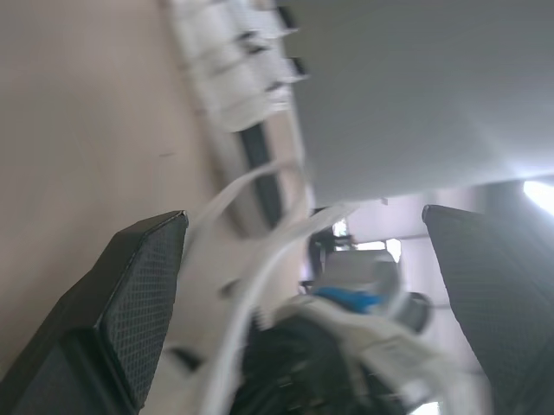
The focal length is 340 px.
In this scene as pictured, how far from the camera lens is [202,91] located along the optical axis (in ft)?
0.886

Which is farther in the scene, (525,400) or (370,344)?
(370,344)

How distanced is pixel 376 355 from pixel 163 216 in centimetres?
10.9

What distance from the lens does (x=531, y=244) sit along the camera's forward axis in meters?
0.069

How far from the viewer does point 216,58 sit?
25.6 cm

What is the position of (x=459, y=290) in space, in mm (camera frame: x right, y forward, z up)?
(44, 84, -21)

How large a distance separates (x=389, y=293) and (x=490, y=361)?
145 mm

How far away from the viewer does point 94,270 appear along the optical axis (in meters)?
0.065

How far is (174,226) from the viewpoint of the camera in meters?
0.092

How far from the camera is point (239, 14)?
0.815ft

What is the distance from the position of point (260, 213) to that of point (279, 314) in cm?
13.2

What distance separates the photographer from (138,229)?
0.076 m

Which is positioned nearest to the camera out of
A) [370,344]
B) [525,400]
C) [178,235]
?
[525,400]

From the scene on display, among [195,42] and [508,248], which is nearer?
[508,248]

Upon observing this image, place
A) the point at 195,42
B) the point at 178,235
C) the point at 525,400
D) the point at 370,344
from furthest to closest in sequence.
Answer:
1. the point at 195,42
2. the point at 370,344
3. the point at 178,235
4. the point at 525,400

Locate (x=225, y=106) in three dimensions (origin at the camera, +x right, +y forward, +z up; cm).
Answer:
(-4.4, 27.4, 8.0)

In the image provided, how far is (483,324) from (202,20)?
25.4 cm

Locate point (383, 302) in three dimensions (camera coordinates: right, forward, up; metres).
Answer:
(0.061, 0.204, -0.057)

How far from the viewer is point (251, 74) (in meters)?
0.262

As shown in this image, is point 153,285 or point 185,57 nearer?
point 153,285

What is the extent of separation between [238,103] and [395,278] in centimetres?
17.6

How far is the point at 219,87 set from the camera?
0.877ft
